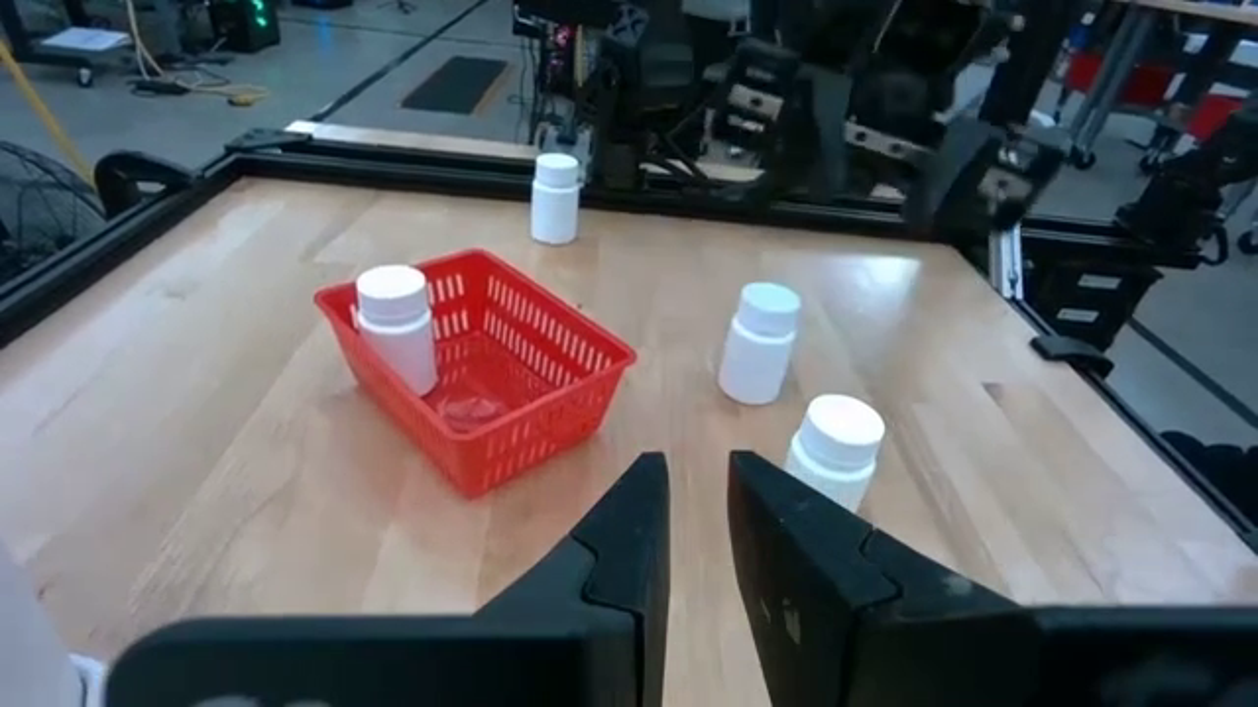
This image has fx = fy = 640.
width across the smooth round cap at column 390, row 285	35 millimetres.
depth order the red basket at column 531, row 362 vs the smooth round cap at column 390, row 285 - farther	The red basket.
